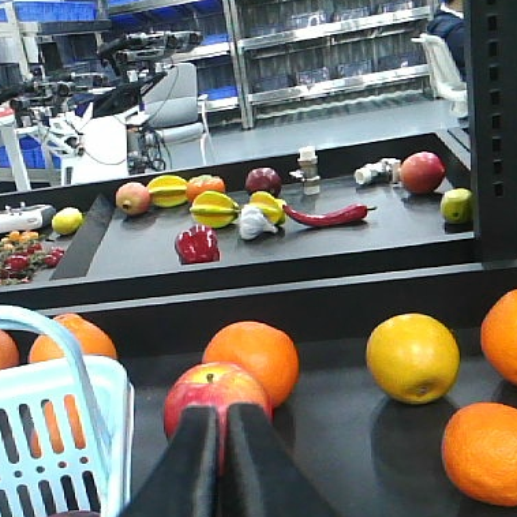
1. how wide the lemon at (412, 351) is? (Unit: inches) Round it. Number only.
3
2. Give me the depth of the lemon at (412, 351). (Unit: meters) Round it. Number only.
0.60
